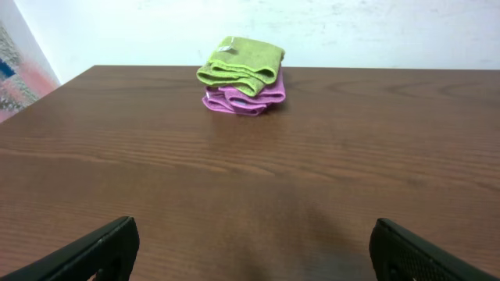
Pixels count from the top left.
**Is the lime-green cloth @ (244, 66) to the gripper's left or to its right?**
Going by the photo, left.

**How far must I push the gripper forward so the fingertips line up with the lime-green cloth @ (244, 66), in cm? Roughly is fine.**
I'd say 33 centimetres.

